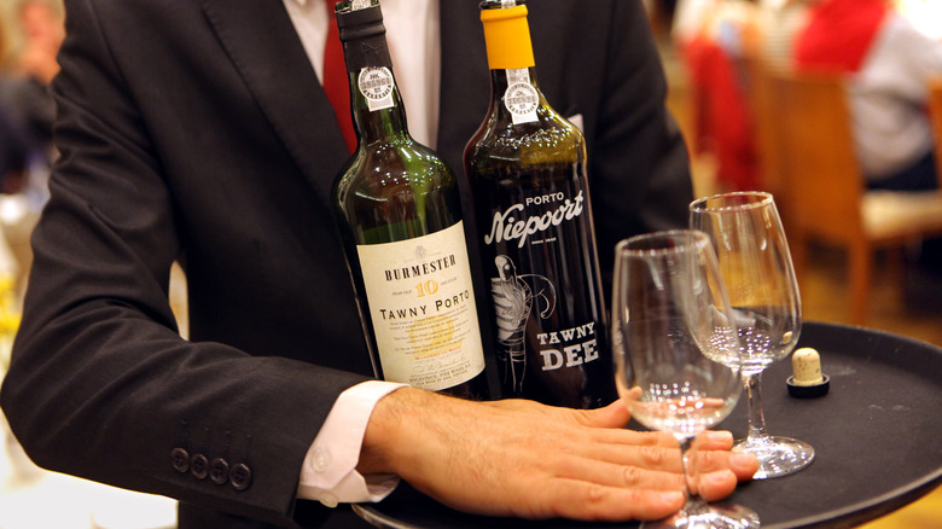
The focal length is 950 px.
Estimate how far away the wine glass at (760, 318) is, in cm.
73.7
